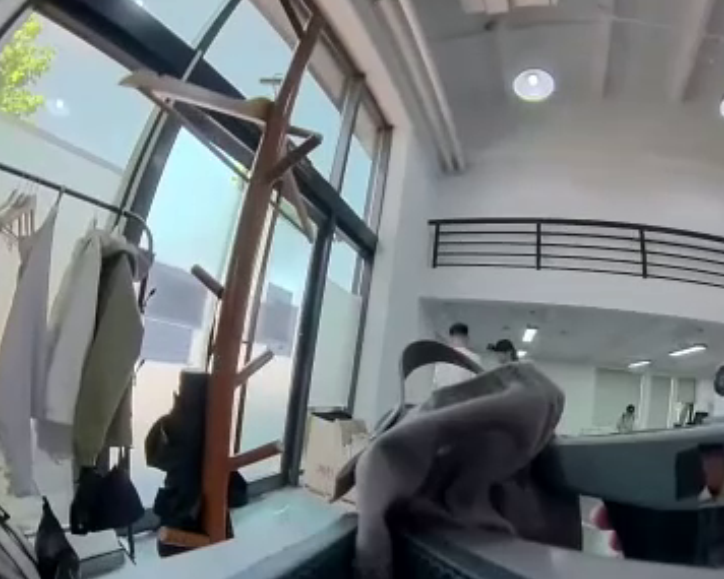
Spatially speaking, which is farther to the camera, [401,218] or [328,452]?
[401,218]

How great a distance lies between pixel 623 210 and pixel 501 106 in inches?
103.88

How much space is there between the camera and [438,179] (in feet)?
16.226

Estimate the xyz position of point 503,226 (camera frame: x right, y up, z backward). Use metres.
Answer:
(1.998, 0.965, -4.273)

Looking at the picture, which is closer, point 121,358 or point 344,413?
point 121,358

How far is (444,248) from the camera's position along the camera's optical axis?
4.485m

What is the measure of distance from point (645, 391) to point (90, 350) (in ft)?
30.996

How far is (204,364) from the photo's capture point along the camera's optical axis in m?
1.655

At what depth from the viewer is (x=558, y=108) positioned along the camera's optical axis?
4.549 meters

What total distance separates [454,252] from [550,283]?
1380 millimetres

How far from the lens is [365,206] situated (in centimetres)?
369.4

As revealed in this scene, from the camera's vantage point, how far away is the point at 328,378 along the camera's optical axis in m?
2.806

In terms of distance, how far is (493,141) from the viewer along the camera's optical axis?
4.811 meters

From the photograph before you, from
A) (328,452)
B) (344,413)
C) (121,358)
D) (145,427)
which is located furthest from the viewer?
(344,413)

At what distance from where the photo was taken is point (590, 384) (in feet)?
20.457

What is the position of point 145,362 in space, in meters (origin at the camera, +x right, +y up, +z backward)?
(-1.087, -0.314, -1.330)

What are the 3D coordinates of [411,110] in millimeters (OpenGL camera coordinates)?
(622, 2362, -3921)

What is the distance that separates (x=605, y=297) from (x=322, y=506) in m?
4.119

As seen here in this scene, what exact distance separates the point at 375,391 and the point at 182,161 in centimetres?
257.9

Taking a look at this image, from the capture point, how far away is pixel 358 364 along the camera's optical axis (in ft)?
10.577

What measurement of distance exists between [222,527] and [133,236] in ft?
4.719

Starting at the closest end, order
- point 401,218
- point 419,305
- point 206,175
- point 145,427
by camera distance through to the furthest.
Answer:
point 145,427 < point 206,175 < point 401,218 < point 419,305

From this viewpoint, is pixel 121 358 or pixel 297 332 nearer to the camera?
pixel 121 358
